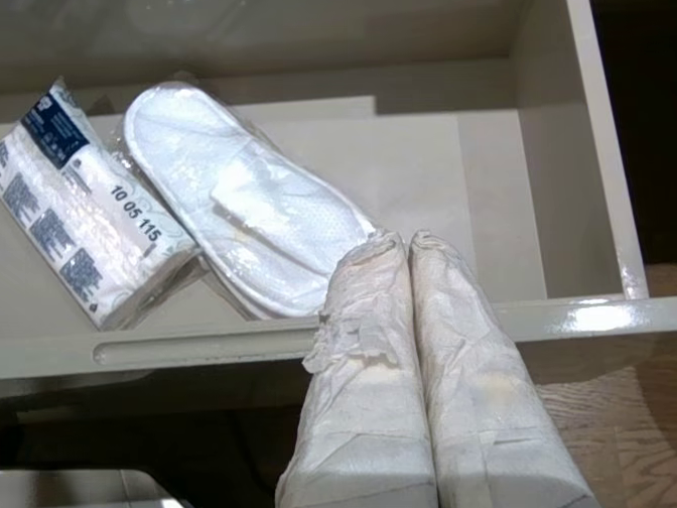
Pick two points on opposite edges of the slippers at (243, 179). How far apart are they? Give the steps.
Real size ≈ 9.8 cm
Endpoints: (197, 243), (271, 143)
Apparent size = √((271 - 197)² + (243 - 143)²) = 124 px
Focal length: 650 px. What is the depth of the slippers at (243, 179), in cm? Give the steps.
Distance from the camera = focal length × real size / apparent size = 650 × 9.8 / 124 = 51.4 cm
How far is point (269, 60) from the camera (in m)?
0.574
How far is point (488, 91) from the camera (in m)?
0.572
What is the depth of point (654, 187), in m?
0.982
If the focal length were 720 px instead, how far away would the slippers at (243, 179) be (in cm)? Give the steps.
Distance from the camera = focal length × real size / apparent size = 720 × 9.8 / 124 = 56.9 cm
